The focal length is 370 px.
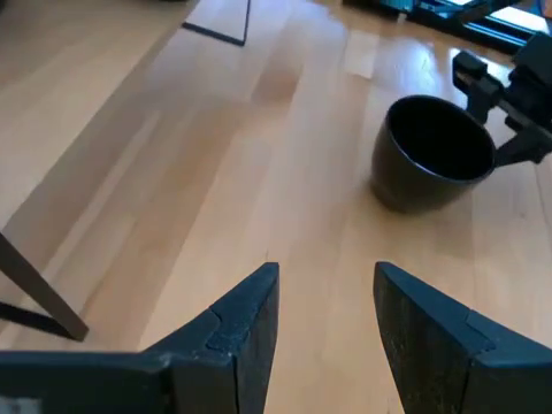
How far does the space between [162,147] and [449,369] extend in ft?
1.206

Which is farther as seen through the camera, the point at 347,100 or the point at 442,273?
the point at 347,100

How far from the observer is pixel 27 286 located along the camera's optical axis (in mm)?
190

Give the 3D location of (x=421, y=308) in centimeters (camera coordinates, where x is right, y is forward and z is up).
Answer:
(2.9, 7.4, -2.1)

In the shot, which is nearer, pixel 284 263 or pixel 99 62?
pixel 99 62

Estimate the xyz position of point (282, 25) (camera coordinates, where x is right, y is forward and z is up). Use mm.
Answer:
(10, 546, 265)

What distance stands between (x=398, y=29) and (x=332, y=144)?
30.5cm

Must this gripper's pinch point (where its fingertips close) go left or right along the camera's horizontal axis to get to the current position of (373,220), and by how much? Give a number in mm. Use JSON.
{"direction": "right", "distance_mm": 87}

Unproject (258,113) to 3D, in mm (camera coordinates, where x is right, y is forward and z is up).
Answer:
(-21, 439, 110)

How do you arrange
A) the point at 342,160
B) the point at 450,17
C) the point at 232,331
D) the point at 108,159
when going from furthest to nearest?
1. the point at 450,17
2. the point at 342,160
3. the point at 108,159
4. the point at 232,331

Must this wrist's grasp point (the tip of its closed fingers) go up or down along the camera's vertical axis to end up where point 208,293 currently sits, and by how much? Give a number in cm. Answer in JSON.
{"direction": "down", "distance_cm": 5.2}

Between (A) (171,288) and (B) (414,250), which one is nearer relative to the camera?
(A) (171,288)

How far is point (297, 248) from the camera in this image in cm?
35.0

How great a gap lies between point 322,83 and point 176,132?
0.678ft

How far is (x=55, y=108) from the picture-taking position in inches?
8.08

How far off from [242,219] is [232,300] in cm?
28.0

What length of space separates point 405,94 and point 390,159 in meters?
0.218

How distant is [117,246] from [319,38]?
16.12 inches

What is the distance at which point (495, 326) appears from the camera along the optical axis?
6.6cm

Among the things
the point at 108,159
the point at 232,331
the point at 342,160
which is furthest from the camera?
the point at 342,160

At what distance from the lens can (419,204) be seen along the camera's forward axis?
0.353 meters

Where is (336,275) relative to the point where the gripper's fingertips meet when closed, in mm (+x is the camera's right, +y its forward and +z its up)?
(41, 233, -43)

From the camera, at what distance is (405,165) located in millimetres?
323

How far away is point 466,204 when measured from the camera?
418 mm

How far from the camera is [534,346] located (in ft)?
0.194

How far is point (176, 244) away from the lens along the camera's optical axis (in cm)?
33.2

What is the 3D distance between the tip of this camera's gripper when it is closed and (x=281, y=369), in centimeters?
21.0
